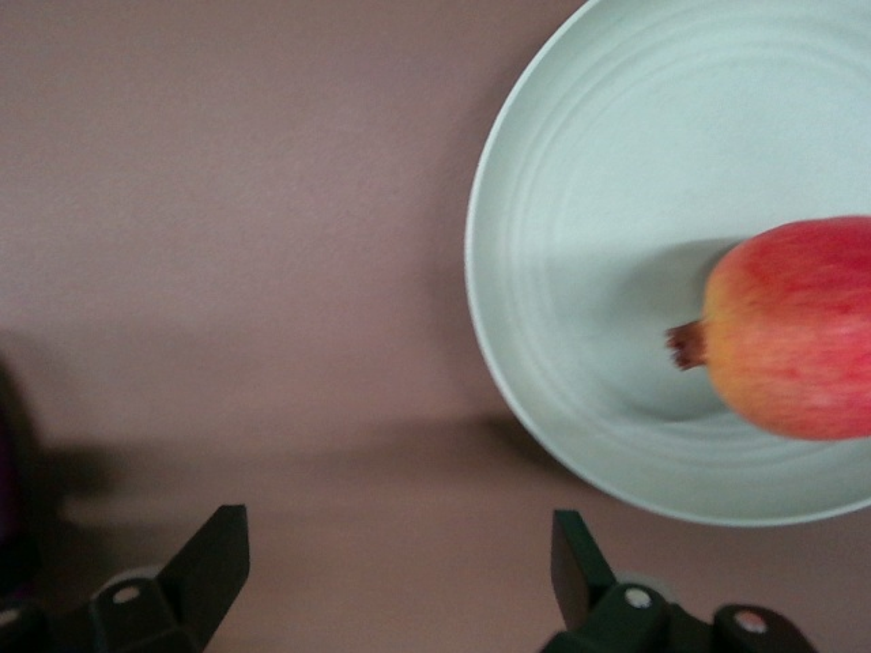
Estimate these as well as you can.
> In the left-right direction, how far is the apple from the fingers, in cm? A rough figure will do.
Looks like 12 cm to the right.
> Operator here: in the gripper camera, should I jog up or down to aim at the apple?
Direction: up.
